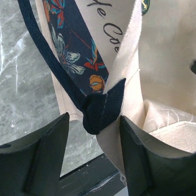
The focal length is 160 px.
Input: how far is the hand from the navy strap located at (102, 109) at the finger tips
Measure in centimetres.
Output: Something like 3.3 cm.
